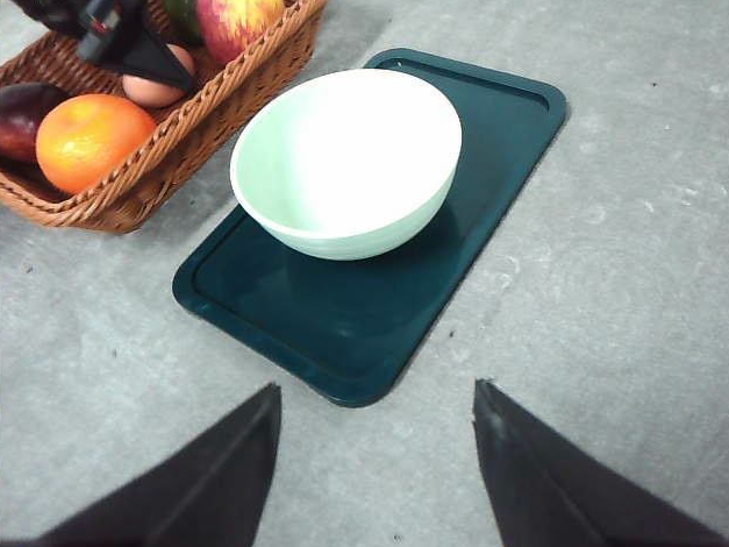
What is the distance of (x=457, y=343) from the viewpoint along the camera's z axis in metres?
0.291

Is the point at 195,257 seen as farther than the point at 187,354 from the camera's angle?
Yes

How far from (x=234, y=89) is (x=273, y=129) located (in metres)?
0.055

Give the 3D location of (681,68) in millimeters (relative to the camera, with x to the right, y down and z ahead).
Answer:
(227, -147, 372)

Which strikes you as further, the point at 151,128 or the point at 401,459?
the point at 151,128

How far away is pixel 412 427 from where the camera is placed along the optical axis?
0.886 feet

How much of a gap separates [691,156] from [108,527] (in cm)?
36.9

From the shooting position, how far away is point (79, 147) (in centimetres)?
33.3

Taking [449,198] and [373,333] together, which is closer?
[373,333]

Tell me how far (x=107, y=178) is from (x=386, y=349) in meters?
0.193

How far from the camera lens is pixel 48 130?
341 millimetres

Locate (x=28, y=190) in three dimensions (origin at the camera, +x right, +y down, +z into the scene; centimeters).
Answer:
(-22.3, -5.5, 35.6)

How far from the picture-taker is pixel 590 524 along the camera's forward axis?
2.72 inches

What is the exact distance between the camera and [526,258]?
0.311 metres

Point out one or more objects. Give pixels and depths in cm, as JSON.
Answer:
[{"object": "tray", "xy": [505, 123], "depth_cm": 36.8}]

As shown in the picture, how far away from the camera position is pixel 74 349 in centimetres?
33.4

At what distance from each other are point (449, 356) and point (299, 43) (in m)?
0.277

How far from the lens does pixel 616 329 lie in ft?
0.913
